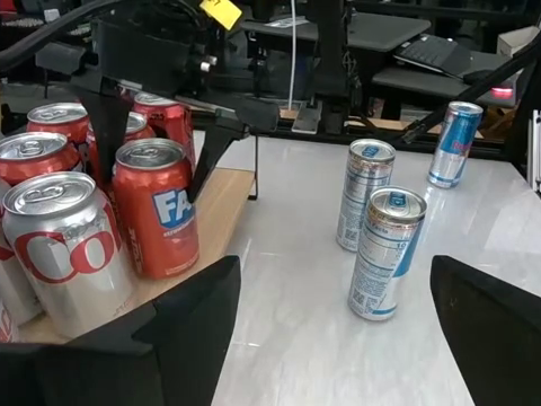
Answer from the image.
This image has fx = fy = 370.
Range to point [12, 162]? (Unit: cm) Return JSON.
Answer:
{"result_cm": 29.4}
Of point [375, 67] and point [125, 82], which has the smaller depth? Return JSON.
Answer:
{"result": "point [125, 82]"}
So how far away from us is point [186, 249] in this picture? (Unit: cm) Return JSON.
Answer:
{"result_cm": 34.1}
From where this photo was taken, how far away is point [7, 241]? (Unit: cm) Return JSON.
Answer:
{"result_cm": 26.9}
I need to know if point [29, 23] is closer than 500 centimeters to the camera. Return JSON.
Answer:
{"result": true}
